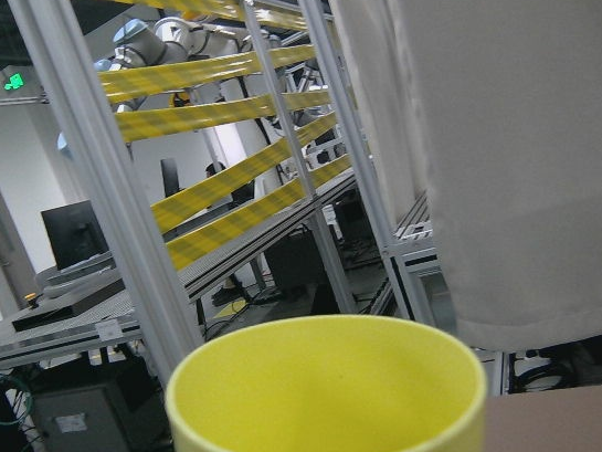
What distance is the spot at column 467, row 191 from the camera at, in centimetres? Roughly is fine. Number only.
87
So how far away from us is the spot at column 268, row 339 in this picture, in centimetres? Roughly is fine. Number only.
16
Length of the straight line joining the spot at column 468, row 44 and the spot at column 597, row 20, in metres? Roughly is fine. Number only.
0.18
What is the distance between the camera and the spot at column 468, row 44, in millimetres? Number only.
825
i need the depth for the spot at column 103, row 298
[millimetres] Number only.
1618
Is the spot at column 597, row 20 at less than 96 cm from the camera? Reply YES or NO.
YES
